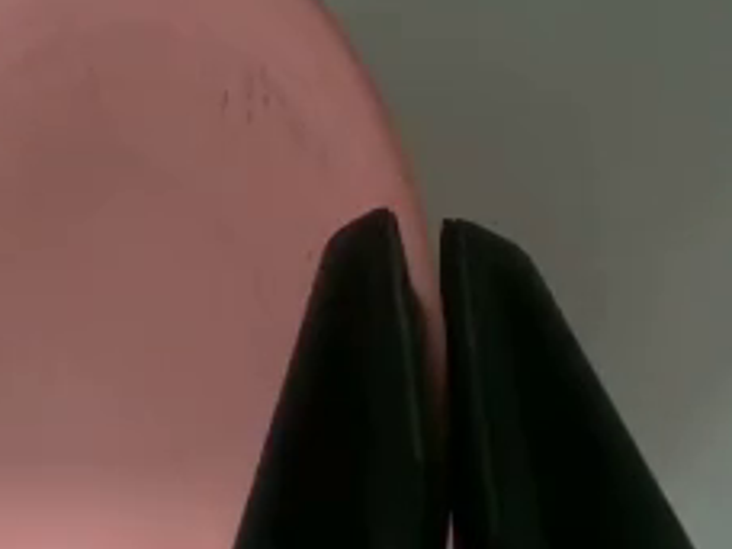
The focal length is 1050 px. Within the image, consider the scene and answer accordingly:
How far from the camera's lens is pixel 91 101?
0.544 ft

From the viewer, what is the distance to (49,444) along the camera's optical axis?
0.556 feet

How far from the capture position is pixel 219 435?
15.2cm

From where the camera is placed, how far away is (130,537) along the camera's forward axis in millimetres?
159

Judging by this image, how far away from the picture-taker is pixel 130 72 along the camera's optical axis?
6.32 inches

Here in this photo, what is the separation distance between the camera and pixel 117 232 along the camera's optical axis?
0.539 feet

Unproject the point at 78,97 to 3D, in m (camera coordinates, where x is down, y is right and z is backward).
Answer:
(-0.028, -0.046, -0.167)

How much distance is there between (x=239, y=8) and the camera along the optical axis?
14.5 cm

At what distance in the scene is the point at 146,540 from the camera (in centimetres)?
15.8

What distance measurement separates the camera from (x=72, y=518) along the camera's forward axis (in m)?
0.165

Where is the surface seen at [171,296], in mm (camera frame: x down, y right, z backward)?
(4, -29, -158)
